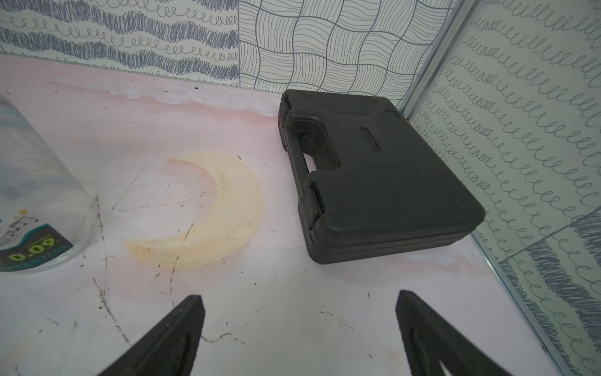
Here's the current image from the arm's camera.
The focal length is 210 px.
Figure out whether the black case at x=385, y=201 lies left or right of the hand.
Hmm, right.
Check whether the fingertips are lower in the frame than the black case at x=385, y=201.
Yes.
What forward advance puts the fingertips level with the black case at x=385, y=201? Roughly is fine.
It's 11 cm.
